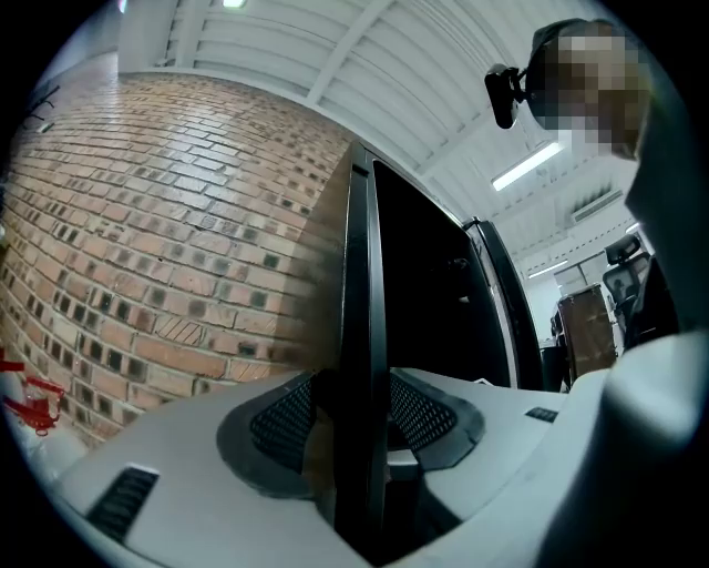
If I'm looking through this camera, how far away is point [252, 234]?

0.439 meters

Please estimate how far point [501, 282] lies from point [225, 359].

0.638 meters

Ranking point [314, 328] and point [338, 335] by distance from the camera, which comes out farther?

Point [314, 328]

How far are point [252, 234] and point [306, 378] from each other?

0.484 meters

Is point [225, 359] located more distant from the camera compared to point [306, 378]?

Yes

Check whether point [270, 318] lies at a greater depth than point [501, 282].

Yes

